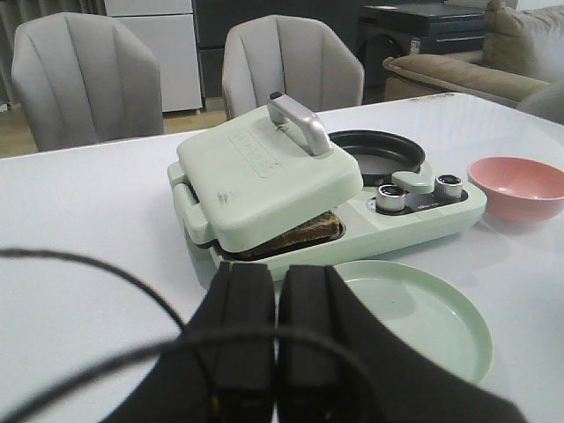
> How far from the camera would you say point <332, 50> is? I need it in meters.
Looks like 1.432 meters.
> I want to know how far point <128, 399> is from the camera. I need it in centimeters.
Close to 6.6 centimeters.
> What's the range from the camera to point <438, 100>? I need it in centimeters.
Looks like 111.3 centimeters.
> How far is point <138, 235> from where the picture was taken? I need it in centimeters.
58.2 centimeters or so.
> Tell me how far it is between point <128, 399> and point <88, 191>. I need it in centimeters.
My estimate is 69.2 centimeters.
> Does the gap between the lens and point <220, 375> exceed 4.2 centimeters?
yes
